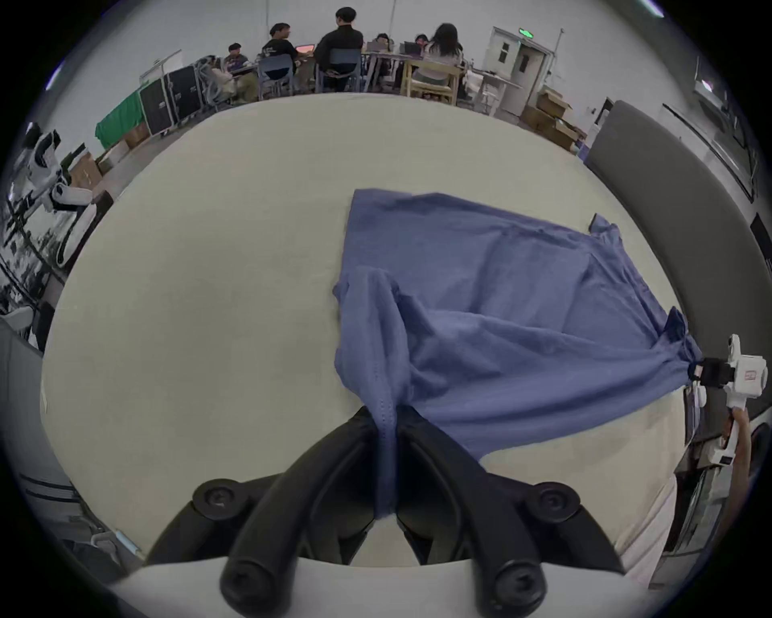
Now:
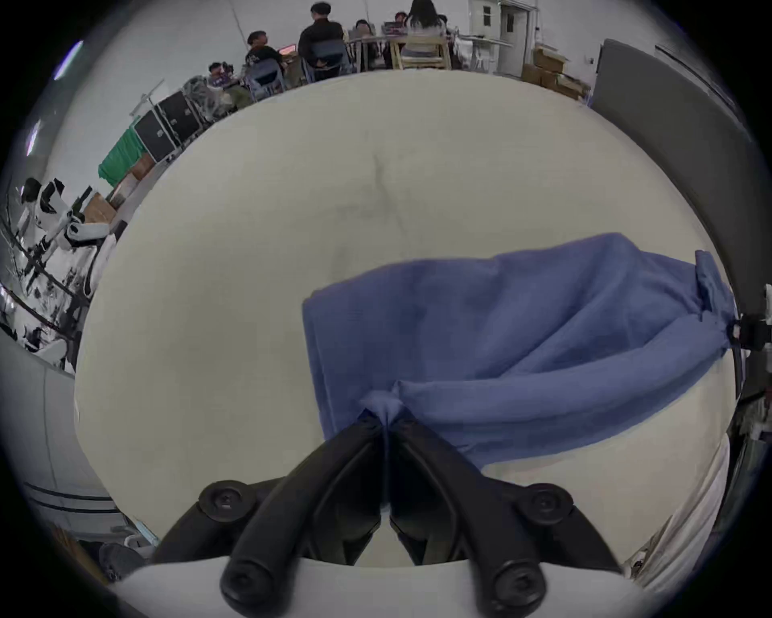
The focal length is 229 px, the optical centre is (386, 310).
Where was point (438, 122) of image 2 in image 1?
[437, 174]
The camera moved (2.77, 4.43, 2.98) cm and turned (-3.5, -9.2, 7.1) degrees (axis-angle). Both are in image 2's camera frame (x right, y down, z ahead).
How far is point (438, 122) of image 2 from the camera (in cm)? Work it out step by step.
In image 1: (437, 174)
Lens distortion: too large to triangulate
Estimated depth: about 31.4 cm
